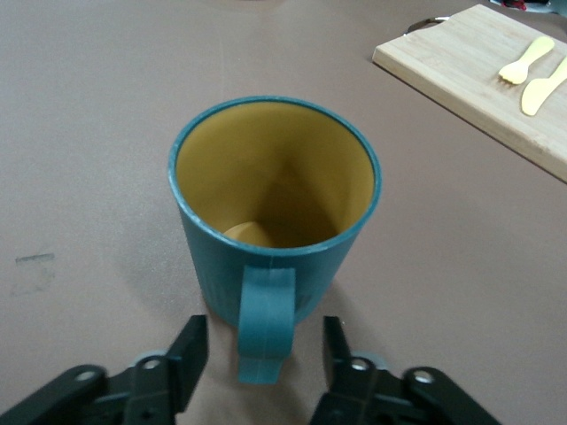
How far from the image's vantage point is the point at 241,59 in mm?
353

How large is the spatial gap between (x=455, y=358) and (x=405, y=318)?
0.110ft

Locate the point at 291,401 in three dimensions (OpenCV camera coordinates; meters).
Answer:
(0.003, 0.093, 0.171)

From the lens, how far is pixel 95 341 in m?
0.18

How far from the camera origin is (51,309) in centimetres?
18.4

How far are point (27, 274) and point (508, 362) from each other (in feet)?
0.92

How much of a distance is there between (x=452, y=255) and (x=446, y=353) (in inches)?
2.76

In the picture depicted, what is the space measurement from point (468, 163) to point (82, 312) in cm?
30.7

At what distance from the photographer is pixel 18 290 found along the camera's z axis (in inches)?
7.39

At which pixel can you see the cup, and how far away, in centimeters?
[275, 209], 22.0 centimeters

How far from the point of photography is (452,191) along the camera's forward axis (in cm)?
27.4

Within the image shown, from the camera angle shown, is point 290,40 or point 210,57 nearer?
point 210,57

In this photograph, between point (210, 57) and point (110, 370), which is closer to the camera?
point (110, 370)

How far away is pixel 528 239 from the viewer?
25.3 centimetres

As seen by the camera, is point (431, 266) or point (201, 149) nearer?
point (201, 149)

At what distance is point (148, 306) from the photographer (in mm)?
191

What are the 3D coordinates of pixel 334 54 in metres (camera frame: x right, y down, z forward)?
(0.054, -0.181, 0.382)

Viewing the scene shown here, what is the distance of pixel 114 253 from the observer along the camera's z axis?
8.19 inches
